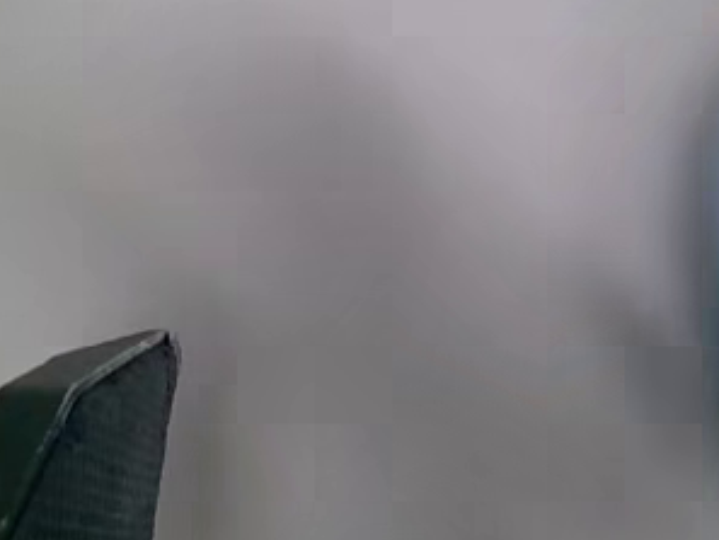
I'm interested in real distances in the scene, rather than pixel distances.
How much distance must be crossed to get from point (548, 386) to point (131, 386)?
0.259 ft

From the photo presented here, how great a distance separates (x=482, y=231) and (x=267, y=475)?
0.06m

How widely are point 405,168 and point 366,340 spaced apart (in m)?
0.04

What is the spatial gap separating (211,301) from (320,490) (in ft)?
0.10

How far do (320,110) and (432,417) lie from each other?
0.06 m

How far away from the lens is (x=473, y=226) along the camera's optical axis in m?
0.16

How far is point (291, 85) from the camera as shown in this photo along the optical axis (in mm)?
168

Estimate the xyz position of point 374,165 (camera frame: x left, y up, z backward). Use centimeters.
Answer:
(-0.3, 1.8, -16.4)

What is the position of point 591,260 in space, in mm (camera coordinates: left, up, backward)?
(-40, 2, -165)

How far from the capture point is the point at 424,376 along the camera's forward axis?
0.14 metres

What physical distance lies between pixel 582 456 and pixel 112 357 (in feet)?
0.27

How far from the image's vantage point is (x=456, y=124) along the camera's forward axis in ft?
0.57

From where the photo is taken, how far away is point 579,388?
0.490 feet

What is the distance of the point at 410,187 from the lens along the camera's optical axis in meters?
0.16

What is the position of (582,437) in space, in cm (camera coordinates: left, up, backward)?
(-3.4, -2.5, -14.4)

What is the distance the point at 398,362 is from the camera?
5.68 inches

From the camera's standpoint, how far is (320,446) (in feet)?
0.43

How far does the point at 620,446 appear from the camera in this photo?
0.471ft
